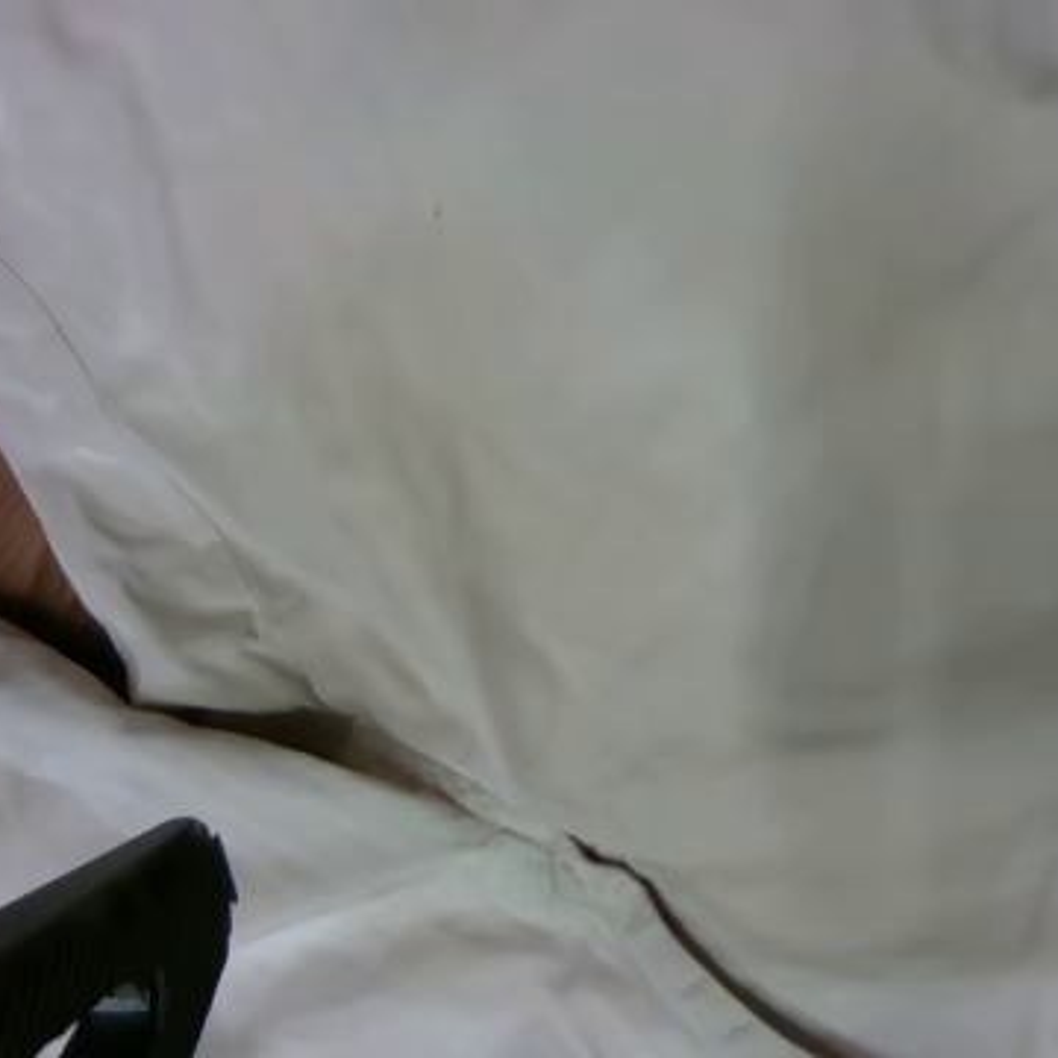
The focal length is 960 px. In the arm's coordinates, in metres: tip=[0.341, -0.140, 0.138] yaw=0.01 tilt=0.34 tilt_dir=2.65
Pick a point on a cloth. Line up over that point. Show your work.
Cloth: pixel (671, 395)
Going straight down, the gripper lands at: (859, 518)
Offset right in the image ~ -0.048 m
Offset up in the image ~ 0.027 m
Image right, in the arm's axes = (cos(yaw), sin(yaw)) = (cos(0.01), sin(0.01)) = (1.000, 0.010)
Image up, in the arm's axes = (-sin(yaw), cos(yaw)) = (-0.010, 1.000)
Move = offset right * image right + offset up * image up = -0.048 * (1.000, 0.010) + 0.027 * (-0.010, 1.000) = (-0.048, 0.027) m
New position = tip + move = (0.341, -0.140) + (-0.048, 0.027) = (0.293, -0.113) m
Length of the move = sqrt((-0.048)**2 + 0.027**2) = 0.055 m
Lined up to begin with (within 0.02 m)? 0.055 >= 0.02, so no
